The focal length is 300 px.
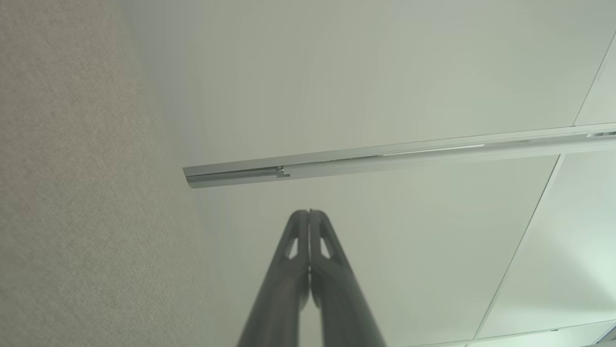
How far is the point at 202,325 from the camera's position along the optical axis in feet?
1.221

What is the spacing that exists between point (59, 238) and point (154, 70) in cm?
53.5

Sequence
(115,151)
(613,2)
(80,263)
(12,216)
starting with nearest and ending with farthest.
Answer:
(12,216) → (80,263) → (115,151) → (613,2)

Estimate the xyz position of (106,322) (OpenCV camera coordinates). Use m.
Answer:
(-0.142, 0.105, 0.203)

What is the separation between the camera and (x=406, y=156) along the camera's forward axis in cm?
78.7

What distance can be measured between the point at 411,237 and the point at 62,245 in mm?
903

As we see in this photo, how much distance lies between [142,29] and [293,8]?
28.7 centimetres

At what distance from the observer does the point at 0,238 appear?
14.2 centimetres

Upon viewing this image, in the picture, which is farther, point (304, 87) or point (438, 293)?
point (438, 293)

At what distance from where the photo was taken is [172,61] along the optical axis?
0.620m

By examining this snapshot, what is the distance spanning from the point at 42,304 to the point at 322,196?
0.702 m

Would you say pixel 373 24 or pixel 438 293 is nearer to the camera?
pixel 373 24

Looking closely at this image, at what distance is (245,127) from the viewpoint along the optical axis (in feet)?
2.324

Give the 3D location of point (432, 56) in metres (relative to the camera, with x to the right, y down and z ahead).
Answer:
(0.266, -0.249, 0.656)

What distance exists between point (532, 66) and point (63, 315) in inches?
35.12

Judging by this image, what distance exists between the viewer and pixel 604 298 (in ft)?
3.977

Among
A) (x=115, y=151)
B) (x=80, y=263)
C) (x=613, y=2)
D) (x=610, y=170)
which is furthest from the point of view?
(x=610, y=170)

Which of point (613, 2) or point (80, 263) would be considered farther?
point (613, 2)

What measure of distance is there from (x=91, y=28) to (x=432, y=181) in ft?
2.601

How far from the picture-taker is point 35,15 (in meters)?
0.187

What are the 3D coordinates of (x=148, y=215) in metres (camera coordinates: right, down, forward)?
(-0.151, 0.040, 0.285)

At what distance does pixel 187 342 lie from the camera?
31.9 centimetres

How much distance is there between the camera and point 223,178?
0.790 meters
